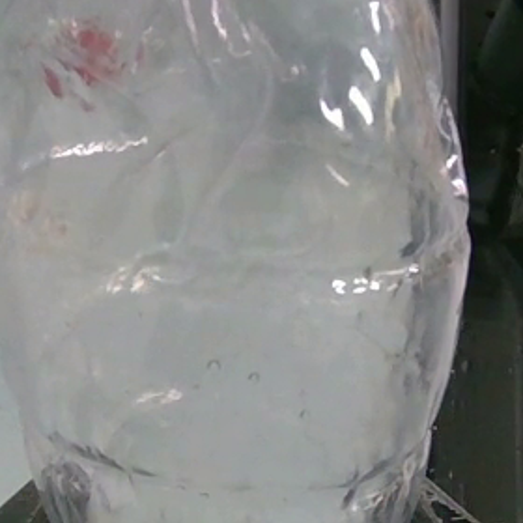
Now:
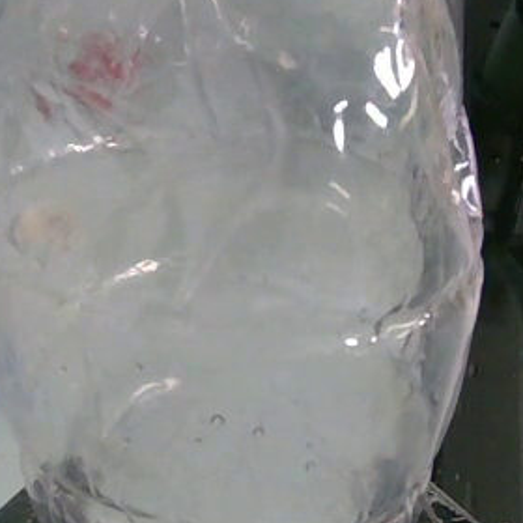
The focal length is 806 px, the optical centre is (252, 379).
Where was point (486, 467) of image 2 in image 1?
[481, 467]
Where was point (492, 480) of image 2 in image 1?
[487, 481]
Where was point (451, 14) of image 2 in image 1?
[445, 3]
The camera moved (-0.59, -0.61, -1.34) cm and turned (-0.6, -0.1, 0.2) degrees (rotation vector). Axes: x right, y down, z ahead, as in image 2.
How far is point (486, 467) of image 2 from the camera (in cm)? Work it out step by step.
Match in image 1: (481, 467)
Lens distortion: small
Without the rotation = (481, 467) rotated by (0.6, 0.1, -0.2) degrees = (483, 458)
Parallax in y = 458 − 467 = -9 px, too small to triangulate
Depth ≈ 37.2 cm
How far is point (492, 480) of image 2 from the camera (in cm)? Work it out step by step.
Match in image 1: (487, 481)
Lens distortion: small
Without the rotation = (487, 481) rotated by (0.6, 0.1, -0.2) degrees = (489, 472)
Parallax in y = 472 − 480 = -8 px, too small to triangulate
Depth ≈ 37.0 cm
